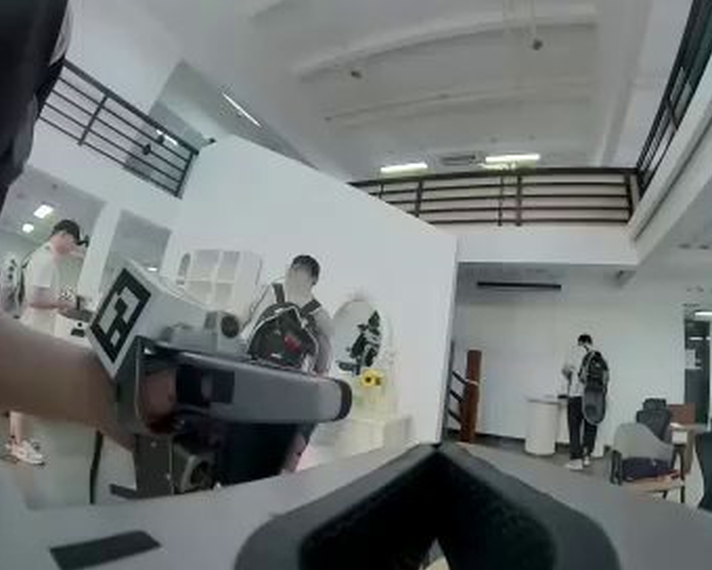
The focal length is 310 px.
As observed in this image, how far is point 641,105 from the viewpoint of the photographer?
3.470 meters

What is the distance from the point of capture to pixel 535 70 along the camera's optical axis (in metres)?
4.105

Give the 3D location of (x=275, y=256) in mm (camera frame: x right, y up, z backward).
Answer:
(-793, 275, -3192)

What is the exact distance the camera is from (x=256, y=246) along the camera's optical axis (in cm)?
338.4

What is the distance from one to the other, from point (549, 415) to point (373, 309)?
9.315 feet

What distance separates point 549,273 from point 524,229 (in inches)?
45.20

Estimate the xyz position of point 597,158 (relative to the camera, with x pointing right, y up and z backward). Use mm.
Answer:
(4328, 2446, -4566)

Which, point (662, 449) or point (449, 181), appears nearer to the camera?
point (662, 449)

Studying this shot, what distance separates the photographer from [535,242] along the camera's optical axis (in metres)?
3.277

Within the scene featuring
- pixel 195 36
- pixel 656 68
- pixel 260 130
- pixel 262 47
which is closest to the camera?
pixel 656 68

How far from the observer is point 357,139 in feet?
24.304

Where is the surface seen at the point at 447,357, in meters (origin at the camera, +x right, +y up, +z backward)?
(0.614, -0.503, -2.096)

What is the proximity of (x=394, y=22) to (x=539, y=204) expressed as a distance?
12.157 feet

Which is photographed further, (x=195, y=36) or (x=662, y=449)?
(x=195, y=36)

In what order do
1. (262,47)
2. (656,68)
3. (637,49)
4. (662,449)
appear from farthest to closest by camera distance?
1. (262,47)
2. (656,68)
3. (637,49)
4. (662,449)

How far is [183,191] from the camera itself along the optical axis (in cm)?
484.4

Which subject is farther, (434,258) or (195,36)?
(195,36)

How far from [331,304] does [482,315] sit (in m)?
2.754

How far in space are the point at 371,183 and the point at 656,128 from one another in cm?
392.7

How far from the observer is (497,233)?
356.4cm

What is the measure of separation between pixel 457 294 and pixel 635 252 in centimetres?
263.4

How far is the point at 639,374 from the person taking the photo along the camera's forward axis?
3055 mm

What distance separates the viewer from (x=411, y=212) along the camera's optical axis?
4421mm
